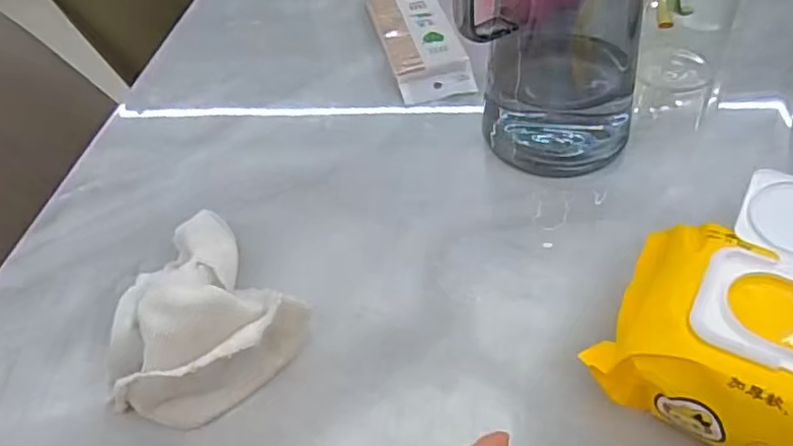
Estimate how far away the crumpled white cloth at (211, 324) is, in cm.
34.3
